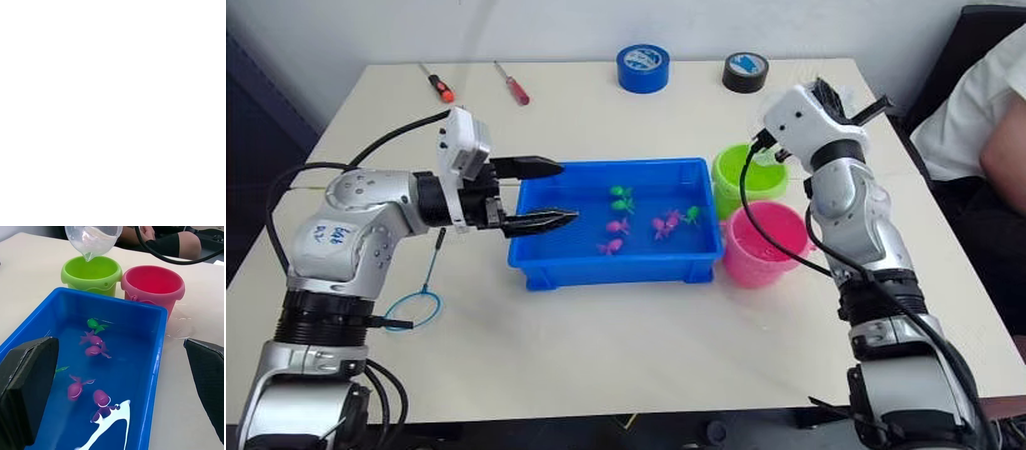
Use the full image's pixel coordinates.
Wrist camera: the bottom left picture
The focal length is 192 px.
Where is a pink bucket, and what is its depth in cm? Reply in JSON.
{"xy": [152, 284], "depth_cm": 40.7}
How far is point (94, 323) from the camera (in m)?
0.342
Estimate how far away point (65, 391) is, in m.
0.257
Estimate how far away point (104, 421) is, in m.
0.232
